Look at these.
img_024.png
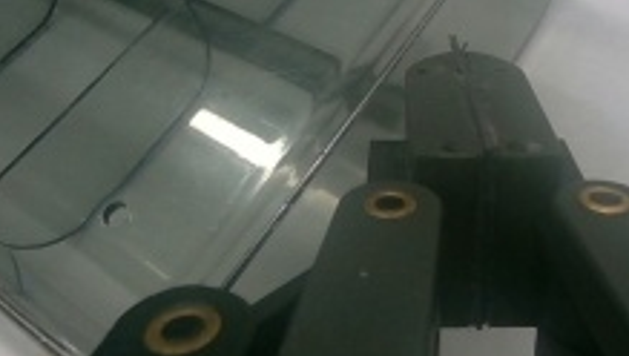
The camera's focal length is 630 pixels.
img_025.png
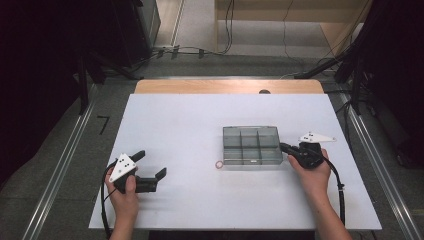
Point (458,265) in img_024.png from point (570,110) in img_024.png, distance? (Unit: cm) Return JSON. {"value_cm": 6.6}
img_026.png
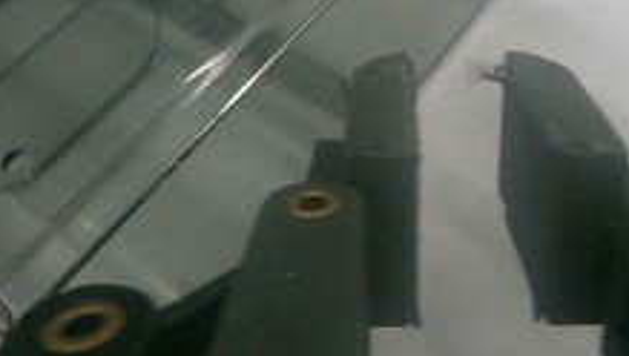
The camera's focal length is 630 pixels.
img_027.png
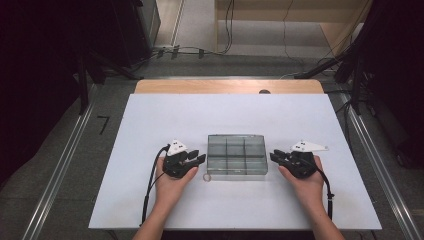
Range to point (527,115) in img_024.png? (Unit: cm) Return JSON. {"value_cm": 8.2}
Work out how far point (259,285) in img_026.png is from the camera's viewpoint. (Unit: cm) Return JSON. {"value_cm": 6.0}
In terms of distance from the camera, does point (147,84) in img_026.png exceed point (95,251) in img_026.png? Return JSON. {"value": true}
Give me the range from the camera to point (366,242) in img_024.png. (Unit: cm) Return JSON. {"value_cm": 6.6}
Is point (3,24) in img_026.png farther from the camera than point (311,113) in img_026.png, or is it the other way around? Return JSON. {"value": "point (3,24) in img_026.png"}
